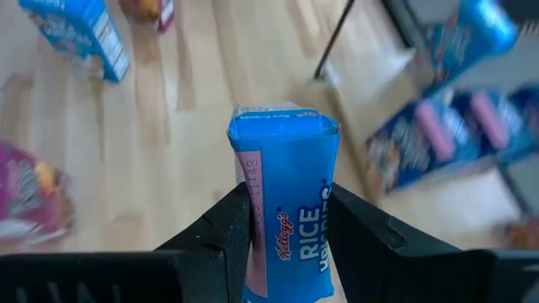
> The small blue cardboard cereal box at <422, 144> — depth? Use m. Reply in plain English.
The small blue cardboard cereal box at <422, 144> has a depth from the camera of 0.259 m.
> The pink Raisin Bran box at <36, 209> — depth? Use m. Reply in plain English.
The pink Raisin Bran box at <36, 209> has a depth from the camera of 0.254 m.
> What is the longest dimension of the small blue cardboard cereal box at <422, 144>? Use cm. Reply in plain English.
The real-world length of the small blue cardboard cereal box at <422, 144> comes to approximately 12.7 cm.
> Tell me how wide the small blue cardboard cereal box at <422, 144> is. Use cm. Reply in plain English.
The width of the small blue cardboard cereal box at <422, 144> is 7.1 cm.
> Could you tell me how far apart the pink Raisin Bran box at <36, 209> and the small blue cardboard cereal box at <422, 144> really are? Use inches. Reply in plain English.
The direct distance between the pink Raisin Bran box at <36, 209> and the small blue cardboard cereal box at <422, 144> works out to 14.5 in.
